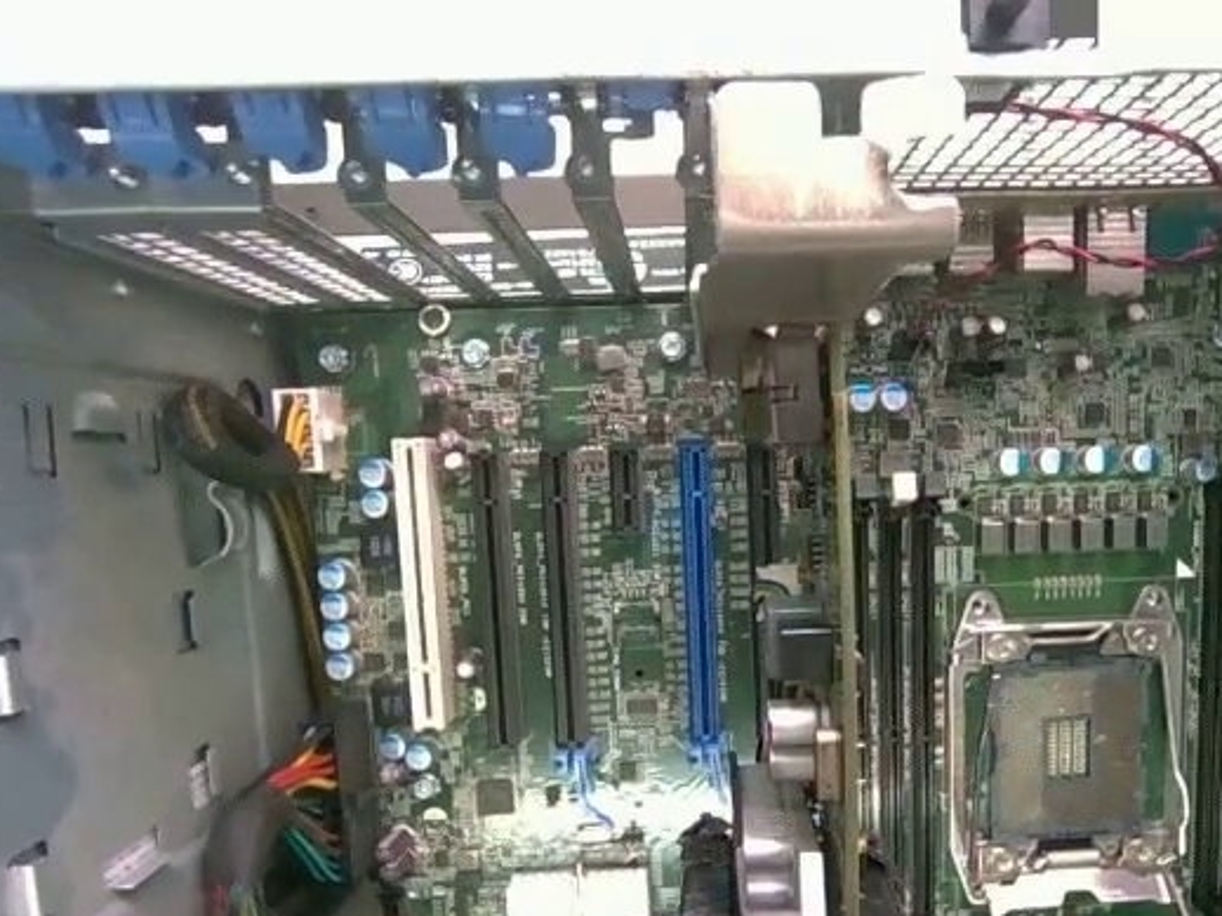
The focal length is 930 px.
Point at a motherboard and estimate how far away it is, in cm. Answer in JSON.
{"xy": [570, 377], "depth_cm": 27.7}
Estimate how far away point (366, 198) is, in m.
0.166
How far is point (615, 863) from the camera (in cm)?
29.3
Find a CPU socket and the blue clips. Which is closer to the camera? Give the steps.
CPU socket: at (1063, 742), depth ≈ 29.7 cm
Blue clips: at (396, 133), depth ≈ 15.3 cm
Depths: 15.3 < 29.7
Closer to the camera: blue clips
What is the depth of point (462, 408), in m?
0.276
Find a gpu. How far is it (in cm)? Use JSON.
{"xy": [787, 881], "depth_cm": 11.9}
